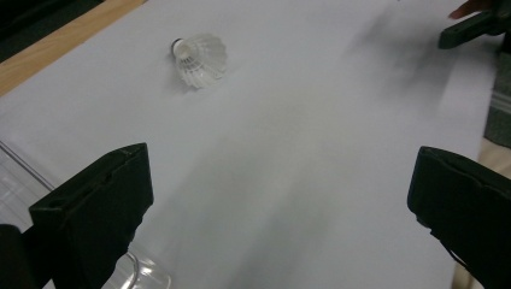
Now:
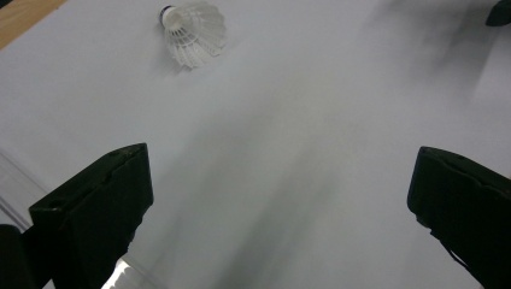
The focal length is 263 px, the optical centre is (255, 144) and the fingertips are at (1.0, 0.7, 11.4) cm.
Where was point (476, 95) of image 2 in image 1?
[441, 109]
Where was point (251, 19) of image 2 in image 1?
[248, 49]
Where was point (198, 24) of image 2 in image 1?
[203, 53]
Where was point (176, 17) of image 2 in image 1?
[185, 48]
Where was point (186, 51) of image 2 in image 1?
[193, 75]
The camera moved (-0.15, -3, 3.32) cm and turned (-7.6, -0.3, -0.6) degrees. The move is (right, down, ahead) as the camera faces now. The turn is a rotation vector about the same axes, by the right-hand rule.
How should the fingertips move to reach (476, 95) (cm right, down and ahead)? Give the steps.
In image 1: (441, 109)
Lens distortion: small
With the camera's turn undone = (441, 109) rotated by (7.6, 0.3, 0.6) degrees = (449, 74)
Shift in x = 449 - 476 = -27 px
Pixels from centre = 449 - 255 = 194 px
Depth = (focal length * move right - pixels from centre * move ahead) / shift = (263 * (-0.15) - 194 * 3.32) / (-27) = (-39.45 - 644.08) / (-27) = -683.53 / (-27) = 25.3 cm
Right of the camera ≈ 21.6 cm
Down from the camera ≈ -4.8 cm
Offset = (right, down, depth) - fingertips = (21.6, -4.8, 25.3) - (1.0, 0.7, 11.4) = (20.6, -5.5, 13.9) cm
Between the fingers? no
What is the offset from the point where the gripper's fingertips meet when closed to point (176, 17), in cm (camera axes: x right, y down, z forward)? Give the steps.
In image 1: (185, 48)
Lens distortion: small, but there's too little parallax to triangulate reliably
Estimated depth ≈ 28.2 cm
Right of the camera ≈ -8.6 cm
Down from the camera ≈ -13.8 cm
Offset = (right, down, depth) - fingertips = (-8.6, -13.8, 28.2) - (1.0, 0.7, 11.4) = (-9.6, -14.5, 16.8) cm
Between the fingers? no
